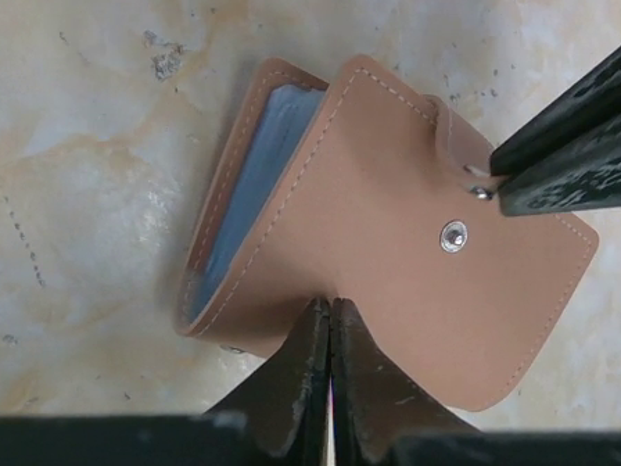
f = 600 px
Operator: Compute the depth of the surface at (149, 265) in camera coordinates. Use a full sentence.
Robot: The z-distance from the camera to the surface at (149, 265) is 5.9 in.
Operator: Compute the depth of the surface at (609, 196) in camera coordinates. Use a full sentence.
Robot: The z-distance from the camera to the surface at (609, 196) is 4.8 in.
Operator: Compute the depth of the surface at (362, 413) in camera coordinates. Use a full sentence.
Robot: The z-distance from the camera to the surface at (362, 413) is 3.1 in.
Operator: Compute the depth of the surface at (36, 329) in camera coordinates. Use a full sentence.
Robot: The z-distance from the camera to the surface at (36, 329) is 5.4 in.
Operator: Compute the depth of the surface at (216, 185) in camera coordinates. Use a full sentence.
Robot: The z-distance from the camera to the surface at (216, 185) is 6.2 in.
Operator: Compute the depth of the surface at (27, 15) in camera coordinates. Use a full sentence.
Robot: The z-distance from the camera to the surface at (27, 15) is 5.3 in.
